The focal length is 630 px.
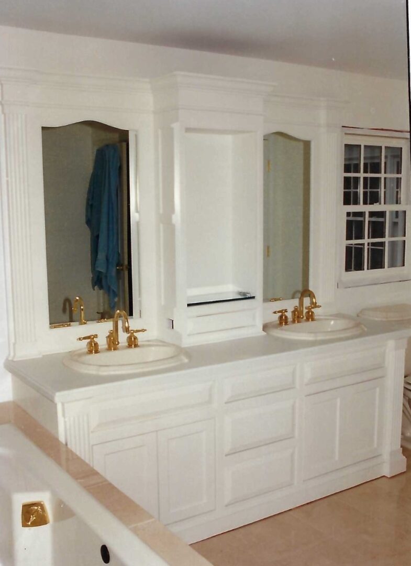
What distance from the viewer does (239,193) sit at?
2910 millimetres

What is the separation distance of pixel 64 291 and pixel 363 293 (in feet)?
5.74

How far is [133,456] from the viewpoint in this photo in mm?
2326

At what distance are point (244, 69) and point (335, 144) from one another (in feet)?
2.06

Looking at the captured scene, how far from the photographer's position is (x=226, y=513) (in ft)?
8.48

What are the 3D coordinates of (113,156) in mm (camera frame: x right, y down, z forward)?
(-382, -525, 2641)

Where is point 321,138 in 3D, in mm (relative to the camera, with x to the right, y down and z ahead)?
(585, -732, 3203)

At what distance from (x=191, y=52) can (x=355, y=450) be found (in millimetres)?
1971

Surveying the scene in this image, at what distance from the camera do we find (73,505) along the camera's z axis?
1812mm

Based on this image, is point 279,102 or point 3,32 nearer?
point 3,32

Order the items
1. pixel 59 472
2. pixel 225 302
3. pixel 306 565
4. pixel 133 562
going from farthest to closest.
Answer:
pixel 225 302 > pixel 306 565 > pixel 59 472 > pixel 133 562

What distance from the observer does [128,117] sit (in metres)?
2.64

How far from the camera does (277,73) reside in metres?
3.07

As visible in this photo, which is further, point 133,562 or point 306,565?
point 306,565

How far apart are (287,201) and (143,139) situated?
33.5 inches

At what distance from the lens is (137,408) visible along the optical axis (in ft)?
7.59

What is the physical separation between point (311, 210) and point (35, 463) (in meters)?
1.87

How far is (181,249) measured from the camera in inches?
103

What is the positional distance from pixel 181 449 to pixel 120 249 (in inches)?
34.3

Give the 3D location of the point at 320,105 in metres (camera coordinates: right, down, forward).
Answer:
(0.57, -0.88, 3.15)

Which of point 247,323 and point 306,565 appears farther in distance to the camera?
point 247,323

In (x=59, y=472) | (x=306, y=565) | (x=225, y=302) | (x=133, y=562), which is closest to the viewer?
(x=133, y=562)

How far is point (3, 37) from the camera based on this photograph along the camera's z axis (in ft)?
7.73
